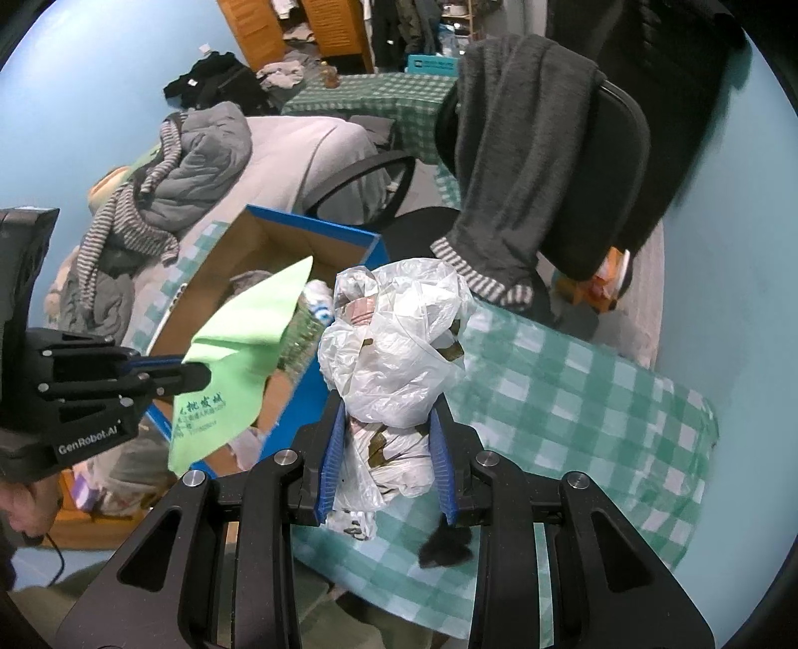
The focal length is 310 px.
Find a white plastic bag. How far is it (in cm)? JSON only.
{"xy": [386, 366], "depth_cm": 10.7}
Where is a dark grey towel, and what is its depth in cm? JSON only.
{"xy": [524, 89], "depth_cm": 36.5}
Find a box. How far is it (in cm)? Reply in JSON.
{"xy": [264, 239], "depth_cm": 43.9}
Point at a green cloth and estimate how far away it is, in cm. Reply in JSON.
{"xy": [239, 341], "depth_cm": 16.7}
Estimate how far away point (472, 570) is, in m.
0.248
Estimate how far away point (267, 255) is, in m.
0.456
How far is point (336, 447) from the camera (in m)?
0.092
